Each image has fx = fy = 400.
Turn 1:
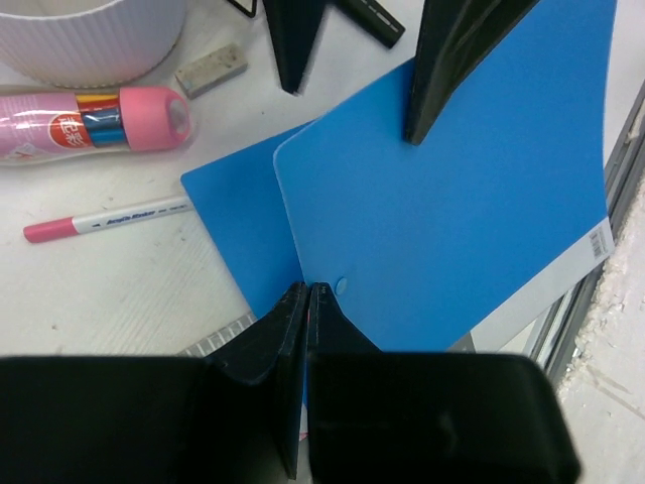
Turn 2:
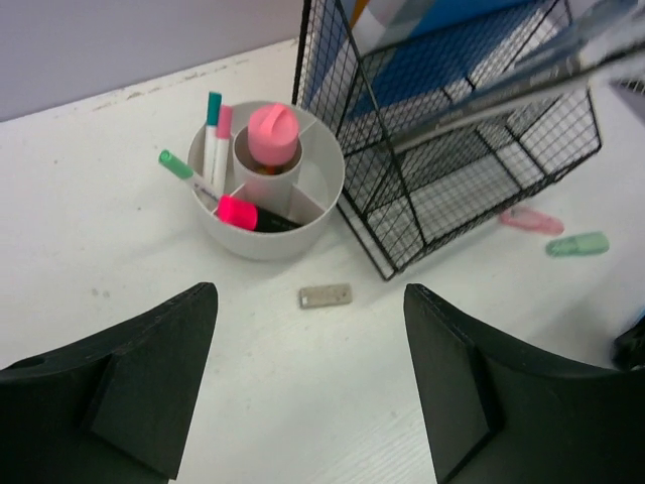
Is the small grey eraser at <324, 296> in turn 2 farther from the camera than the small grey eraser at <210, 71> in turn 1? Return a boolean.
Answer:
True
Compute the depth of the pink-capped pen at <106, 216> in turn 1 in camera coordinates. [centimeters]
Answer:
~27.2 cm.
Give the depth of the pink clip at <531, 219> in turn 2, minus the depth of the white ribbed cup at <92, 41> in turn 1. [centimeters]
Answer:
27.5 cm.
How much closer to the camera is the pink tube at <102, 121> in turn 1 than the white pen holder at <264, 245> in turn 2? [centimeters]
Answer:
12.2 cm.
